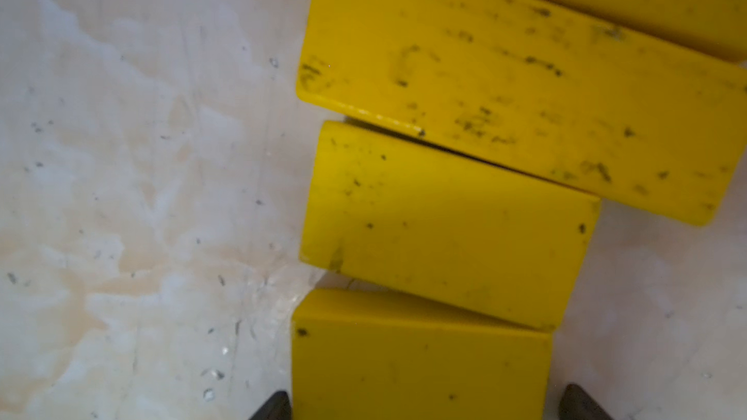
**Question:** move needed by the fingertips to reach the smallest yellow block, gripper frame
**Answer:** 0 millimeters to the left; 21 millimeters up; 5 millimeters back

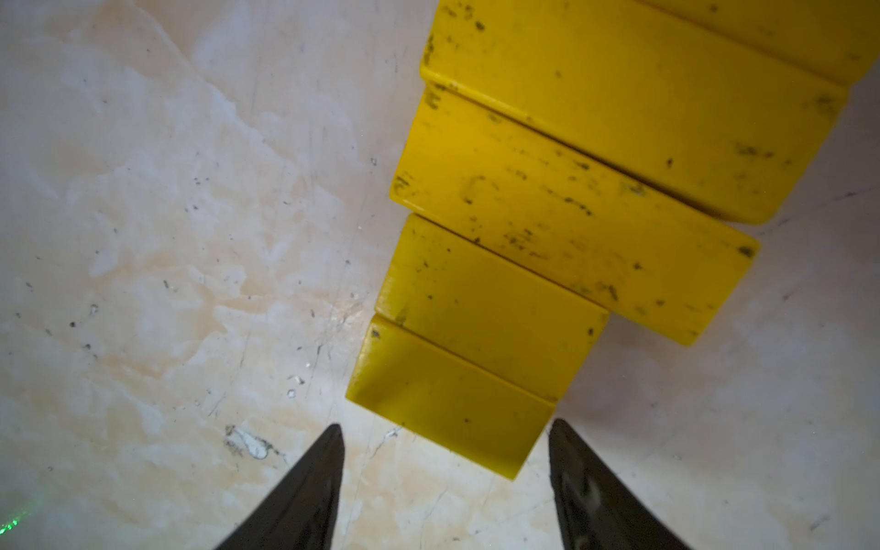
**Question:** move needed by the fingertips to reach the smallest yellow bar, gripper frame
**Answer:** 3 millimeters to the right; 12 millimeters up; 6 millimeters forward

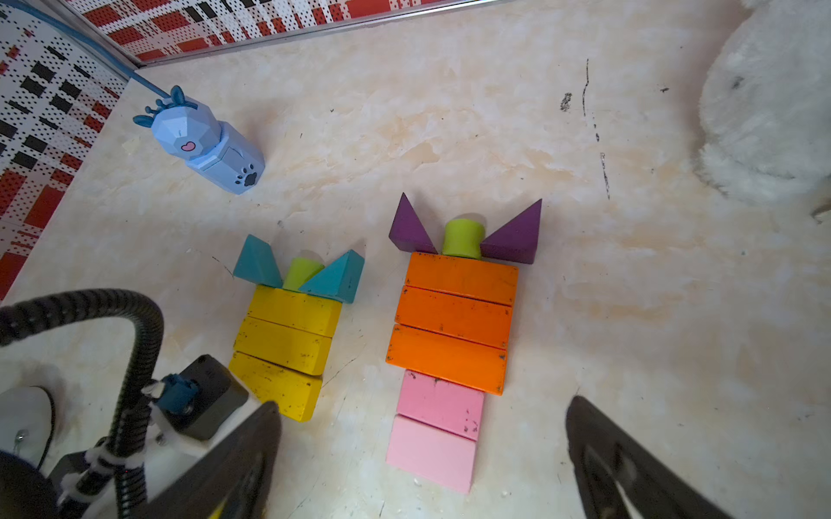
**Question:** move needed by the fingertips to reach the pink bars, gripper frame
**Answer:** 13 millimeters to the right; 104 millimeters down; 67 millimeters forward

